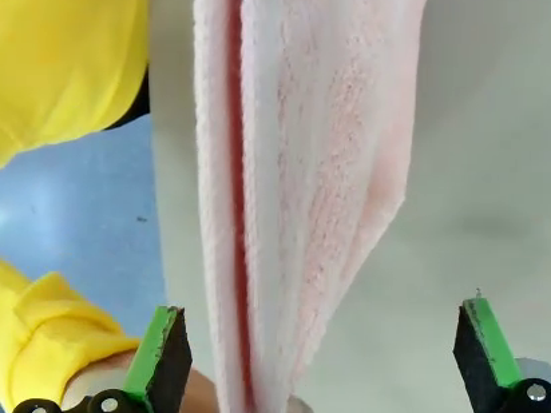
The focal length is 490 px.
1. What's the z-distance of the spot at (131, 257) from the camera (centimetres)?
The camera sees the spot at (131, 257) at a depth of 187.4 cm.
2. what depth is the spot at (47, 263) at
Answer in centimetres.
Measured from the camera, the spot at (47, 263) is 208.2 cm away.
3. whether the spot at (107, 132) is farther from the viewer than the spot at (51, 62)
yes
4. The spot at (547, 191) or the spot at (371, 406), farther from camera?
Ranking the spot at (547, 191) and the spot at (371, 406) by depth, the farther comes out as the spot at (371, 406).
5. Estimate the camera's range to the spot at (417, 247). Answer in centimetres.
The estimated depth of the spot at (417, 247) from the camera is 53.8 cm.
